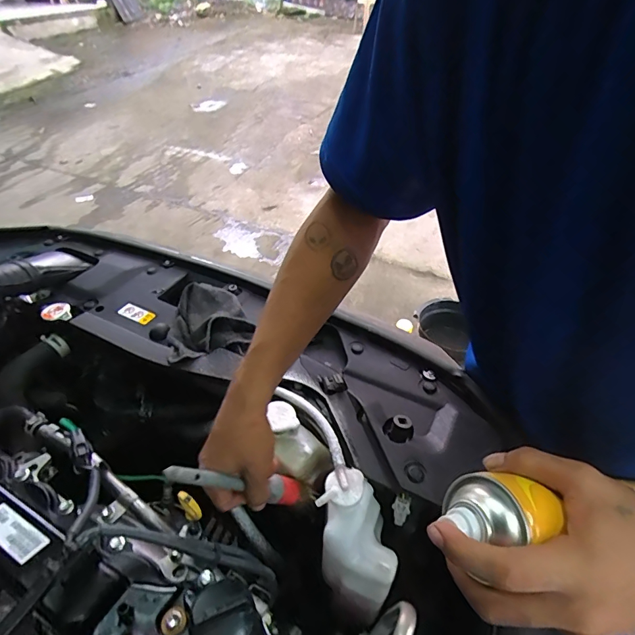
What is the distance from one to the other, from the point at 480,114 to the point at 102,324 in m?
0.603

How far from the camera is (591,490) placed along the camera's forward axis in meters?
0.248

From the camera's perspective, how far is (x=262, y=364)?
387 millimetres

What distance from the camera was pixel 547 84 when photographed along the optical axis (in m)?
0.211

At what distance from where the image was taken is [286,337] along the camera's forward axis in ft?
1.293

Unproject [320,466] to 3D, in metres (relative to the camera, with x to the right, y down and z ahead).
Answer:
(0.003, 0.197, 0.527)

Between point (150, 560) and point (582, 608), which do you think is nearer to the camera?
point (582, 608)

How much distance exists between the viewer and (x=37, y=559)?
1.249ft

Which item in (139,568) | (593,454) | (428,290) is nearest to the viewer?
(593,454)

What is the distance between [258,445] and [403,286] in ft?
5.497

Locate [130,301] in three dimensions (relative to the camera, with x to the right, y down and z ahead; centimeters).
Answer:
(-33.2, -2.9, 70.6)

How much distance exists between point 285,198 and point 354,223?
2.392 meters

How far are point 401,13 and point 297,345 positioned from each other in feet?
0.923

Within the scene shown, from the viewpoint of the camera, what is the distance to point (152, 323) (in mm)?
653

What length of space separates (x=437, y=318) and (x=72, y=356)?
4.241 feet

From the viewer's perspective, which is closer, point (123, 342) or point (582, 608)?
point (582, 608)

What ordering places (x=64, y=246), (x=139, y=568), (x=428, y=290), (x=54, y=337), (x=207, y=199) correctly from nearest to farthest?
(x=139, y=568) → (x=54, y=337) → (x=64, y=246) → (x=428, y=290) → (x=207, y=199)

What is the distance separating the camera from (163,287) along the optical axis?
0.732 meters

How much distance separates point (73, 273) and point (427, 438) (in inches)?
27.13

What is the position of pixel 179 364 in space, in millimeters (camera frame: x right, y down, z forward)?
(-194, 66, 558)

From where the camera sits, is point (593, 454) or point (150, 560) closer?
point (593, 454)

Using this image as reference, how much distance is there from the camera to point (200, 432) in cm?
62.6

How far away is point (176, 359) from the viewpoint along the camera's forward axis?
55.7cm
